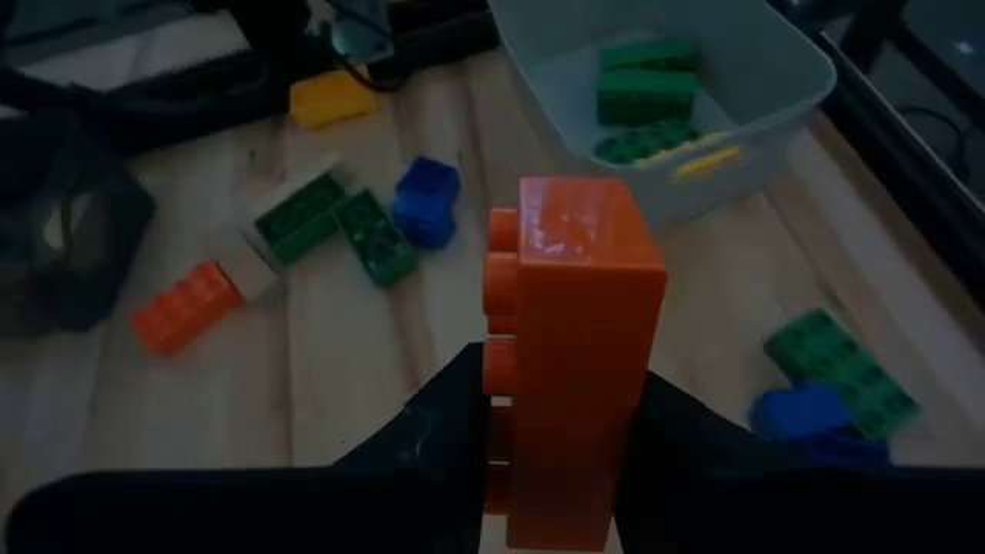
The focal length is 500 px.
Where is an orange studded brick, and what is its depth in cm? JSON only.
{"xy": [582, 293], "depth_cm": 6.7}
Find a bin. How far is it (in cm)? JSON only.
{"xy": [801, 70], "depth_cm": 27.0}
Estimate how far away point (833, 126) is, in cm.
33.5
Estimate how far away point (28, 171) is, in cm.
38.5
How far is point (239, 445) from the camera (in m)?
0.294
